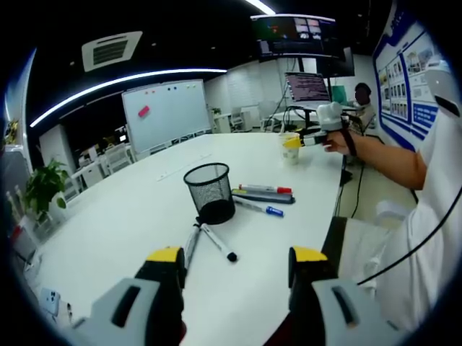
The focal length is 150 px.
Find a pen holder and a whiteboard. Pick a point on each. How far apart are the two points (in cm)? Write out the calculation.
Pen holder: pixel (207, 182), depth ≈ 24.6 cm
Whiteboard: pixel (177, 113), depth ≈ 134.0 cm
Gap across the image ≈ 82.9 cm
Depth gap = 134.0 - 24.6 = 109.4 cm
Straight-line distance = sqrt(gap across the image^2 + depth gap^2) = sqrt(82.9^2 + 109.4^2) = 137.3 cm
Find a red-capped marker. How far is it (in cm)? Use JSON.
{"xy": [250, 187], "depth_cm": 36.9}
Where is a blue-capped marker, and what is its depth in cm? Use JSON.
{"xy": [240, 201], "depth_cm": 33.2}
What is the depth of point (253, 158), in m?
0.578
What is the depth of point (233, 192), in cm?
36.1
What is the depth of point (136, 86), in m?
3.624
